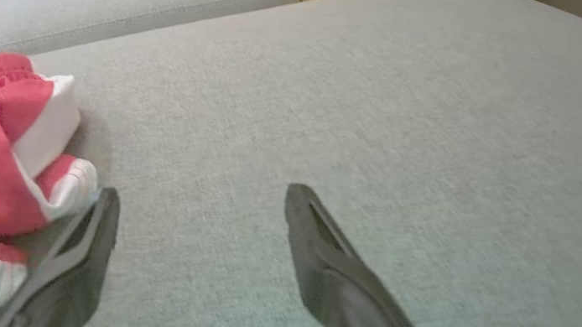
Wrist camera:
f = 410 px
1. What's the depth to the spot at (434,145)?
A. 5.9 inches
B. 9.2 inches
B
2. What's the depth to the spot at (559,219)?
A. 15.8 inches
B. 7.8 inches
B
3. What's the depth to the spot at (576,232)?
A. 4.0 inches
B. 7.6 inches
C. 14.3 inches
D. 26.9 inches
B
4. What's the depth to the spot at (14,166)?
A. 5.6 inches
B. 12.7 inches
C. 8.5 inches
D. 19.1 inches
A
5. What's the depth to the spot at (132,159)?
A. 4.2 inches
B. 8.6 inches
B
6. What's the depth to the spot at (163,161)?
A. 8.6 inches
B. 32.4 inches
C. 4.4 inches
D. 16.6 inches
A
7. What depth does the camera see the spot at (391,34) at?
A. 8.4 inches
B. 13.7 inches
B
